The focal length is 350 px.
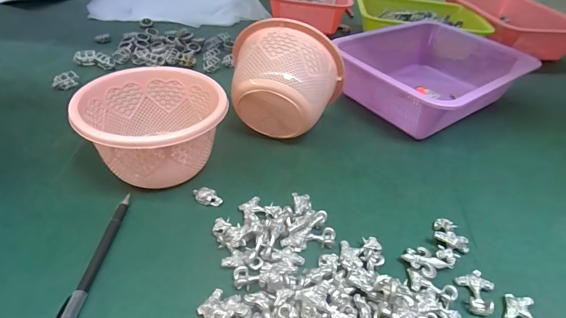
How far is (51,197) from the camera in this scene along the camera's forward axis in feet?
1.181

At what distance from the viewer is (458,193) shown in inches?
16.25

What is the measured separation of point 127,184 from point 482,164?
43.6 cm

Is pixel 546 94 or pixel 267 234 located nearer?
pixel 267 234

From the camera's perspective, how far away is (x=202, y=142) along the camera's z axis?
1.176 feet

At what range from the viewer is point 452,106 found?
0.434m

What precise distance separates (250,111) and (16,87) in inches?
14.04

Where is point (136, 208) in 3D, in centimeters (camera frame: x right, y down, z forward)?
(-14.9, 5.0, 35.5)

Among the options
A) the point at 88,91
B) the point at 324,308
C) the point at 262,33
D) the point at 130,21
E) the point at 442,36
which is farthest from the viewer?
the point at 130,21

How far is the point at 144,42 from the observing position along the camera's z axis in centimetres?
64.7

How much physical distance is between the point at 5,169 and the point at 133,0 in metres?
0.548

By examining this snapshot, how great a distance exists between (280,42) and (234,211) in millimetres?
198

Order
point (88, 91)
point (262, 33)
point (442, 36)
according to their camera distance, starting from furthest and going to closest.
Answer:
point (442, 36) → point (262, 33) → point (88, 91)

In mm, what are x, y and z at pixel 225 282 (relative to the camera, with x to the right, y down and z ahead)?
(-48, 105, 297)

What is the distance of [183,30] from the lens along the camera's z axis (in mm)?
700

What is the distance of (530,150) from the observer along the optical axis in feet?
1.644

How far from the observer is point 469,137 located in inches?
20.01

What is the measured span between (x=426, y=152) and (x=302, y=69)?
209 mm

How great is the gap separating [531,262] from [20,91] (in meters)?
0.669

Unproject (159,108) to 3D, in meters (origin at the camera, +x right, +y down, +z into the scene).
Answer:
(-0.154, -0.063, 0.435)

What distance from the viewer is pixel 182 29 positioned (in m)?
0.703

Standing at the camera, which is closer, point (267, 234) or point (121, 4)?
point (267, 234)

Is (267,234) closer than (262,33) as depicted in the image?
Yes
